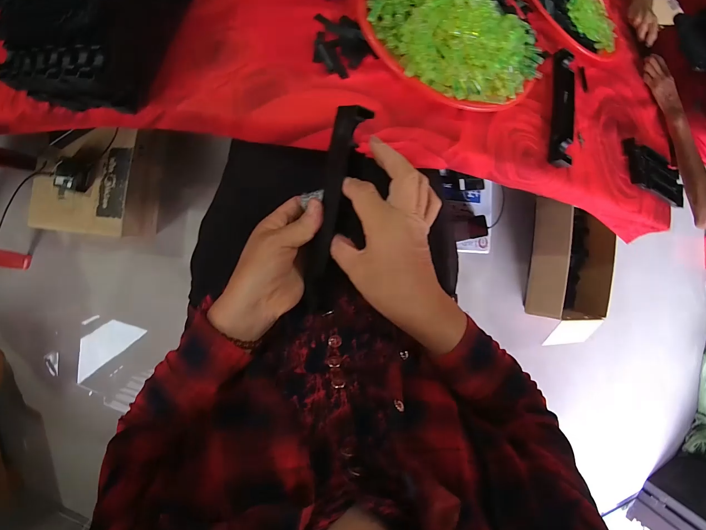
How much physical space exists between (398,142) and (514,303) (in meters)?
0.73

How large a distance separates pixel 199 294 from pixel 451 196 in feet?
2.02

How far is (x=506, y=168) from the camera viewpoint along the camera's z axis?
406 millimetres

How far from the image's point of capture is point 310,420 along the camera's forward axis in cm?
25.0

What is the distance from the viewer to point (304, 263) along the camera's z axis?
0.34 m

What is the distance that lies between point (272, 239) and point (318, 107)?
167 millimetres

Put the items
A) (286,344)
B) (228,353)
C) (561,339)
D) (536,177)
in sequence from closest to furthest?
1. (228,353)
2. (286,344)
3. (536,177)
4. (561,339)

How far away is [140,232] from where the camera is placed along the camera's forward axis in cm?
70.8

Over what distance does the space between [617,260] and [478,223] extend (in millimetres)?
565

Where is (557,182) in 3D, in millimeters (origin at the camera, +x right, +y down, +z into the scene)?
(299, -115, 423)

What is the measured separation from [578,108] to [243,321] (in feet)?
1.84

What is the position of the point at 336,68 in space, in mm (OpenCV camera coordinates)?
(-15, -226, 348)

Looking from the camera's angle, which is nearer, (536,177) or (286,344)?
(286,344)

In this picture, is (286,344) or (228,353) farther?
(286,344)

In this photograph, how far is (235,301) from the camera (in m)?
0.29

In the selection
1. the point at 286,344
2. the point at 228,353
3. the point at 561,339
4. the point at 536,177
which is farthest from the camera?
the point at 561,339

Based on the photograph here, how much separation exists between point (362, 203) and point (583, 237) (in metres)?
1.04

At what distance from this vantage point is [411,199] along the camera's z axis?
27.8cm

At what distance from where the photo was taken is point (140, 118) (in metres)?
0.33

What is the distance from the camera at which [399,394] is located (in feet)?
0.90

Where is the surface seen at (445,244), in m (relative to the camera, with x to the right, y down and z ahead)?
(0.130, -0.027, 0.468)

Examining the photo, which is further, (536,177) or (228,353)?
(536,177)

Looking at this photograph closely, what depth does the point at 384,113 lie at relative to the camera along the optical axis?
356 mm
